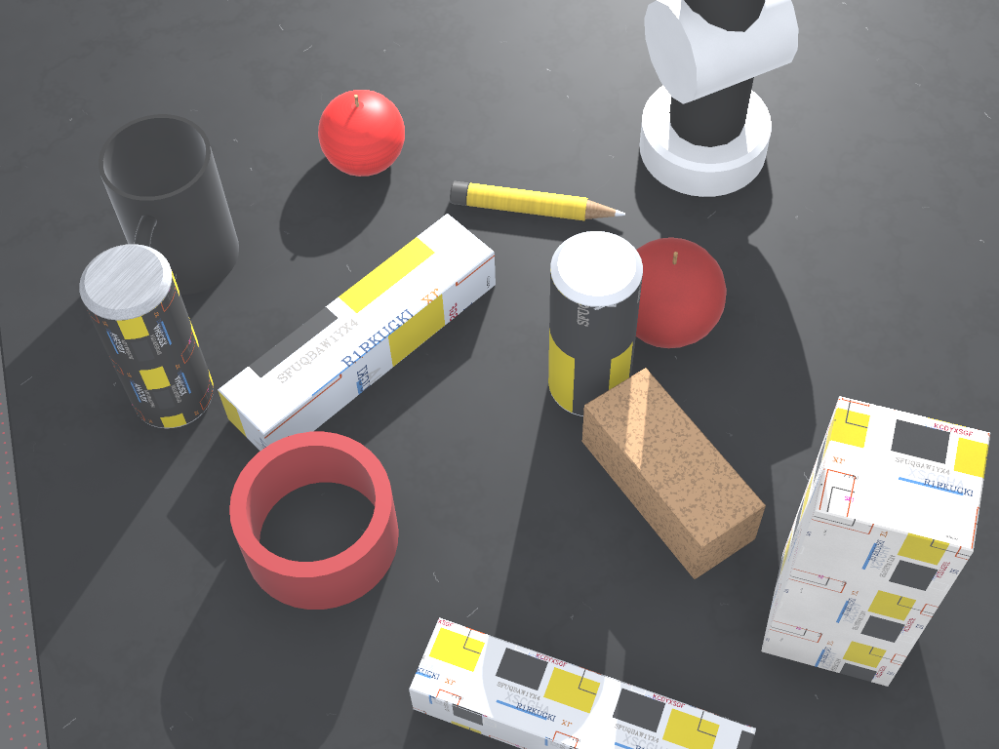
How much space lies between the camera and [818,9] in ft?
3.609

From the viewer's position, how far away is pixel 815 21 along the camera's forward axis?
43.04 inches

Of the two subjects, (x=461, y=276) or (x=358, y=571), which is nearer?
(x=358, y=571)

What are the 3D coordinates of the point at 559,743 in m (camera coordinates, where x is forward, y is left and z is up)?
(0.768, -0.032, -0.200)

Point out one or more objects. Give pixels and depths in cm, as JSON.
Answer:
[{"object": "mug", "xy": [177, 216], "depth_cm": 90.1}, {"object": "can", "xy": [592, 317], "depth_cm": 81.2}]

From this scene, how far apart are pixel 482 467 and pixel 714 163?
0.271 meters

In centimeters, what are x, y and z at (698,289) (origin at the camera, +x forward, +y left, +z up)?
(89.1, -12.4, 5.4)

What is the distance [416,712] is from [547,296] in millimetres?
299

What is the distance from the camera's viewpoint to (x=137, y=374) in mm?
855

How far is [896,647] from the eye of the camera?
76.9 centimetres

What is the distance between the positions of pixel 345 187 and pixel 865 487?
1.582 feet

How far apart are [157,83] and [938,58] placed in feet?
1.933

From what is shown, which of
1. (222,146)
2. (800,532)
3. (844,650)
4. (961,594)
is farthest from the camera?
(222,146)

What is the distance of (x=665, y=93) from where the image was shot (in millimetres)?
1011

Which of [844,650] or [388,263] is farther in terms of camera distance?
[388,263]

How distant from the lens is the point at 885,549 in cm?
68.1

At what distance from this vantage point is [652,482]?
835 mm

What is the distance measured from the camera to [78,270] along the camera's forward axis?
0.983m
